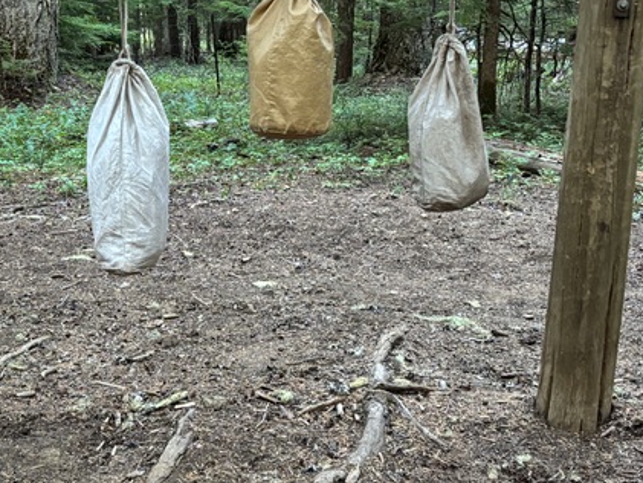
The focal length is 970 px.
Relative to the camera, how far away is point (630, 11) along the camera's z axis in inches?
135

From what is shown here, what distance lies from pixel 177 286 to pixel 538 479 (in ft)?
8.27

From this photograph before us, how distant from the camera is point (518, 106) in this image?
11.8 metres

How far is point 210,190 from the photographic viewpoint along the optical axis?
7.83 m

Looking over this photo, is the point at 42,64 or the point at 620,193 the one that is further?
the point at 42,64

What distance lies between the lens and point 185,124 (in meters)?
10.6

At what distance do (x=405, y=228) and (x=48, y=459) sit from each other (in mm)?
3829

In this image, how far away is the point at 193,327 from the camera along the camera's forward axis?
4.80 metres

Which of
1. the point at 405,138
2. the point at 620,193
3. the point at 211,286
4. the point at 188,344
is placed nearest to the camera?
the point at 620,193

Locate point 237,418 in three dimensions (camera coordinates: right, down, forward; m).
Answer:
(-0.34, 0.70, 3.83)

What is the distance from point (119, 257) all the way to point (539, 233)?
13.6 ft

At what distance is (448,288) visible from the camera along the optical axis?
5.57 metres

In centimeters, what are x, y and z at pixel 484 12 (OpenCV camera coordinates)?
(142, -205, 927)

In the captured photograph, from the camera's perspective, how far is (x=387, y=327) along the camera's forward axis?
4851 millimetres

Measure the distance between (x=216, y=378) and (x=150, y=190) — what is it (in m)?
1.24

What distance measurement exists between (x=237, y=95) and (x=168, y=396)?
387 inches

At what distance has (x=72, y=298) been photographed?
516cm

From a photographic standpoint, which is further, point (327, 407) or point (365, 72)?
point (365, 72)

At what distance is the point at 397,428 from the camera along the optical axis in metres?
3.76

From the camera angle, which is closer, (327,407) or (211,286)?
(327,407)

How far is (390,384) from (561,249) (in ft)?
2.96

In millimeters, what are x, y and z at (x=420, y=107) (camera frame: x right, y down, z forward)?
(327, -459, 3508)

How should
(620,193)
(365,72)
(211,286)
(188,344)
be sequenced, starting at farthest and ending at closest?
(365,72) > (211,286) > (188,344) > (620,193)
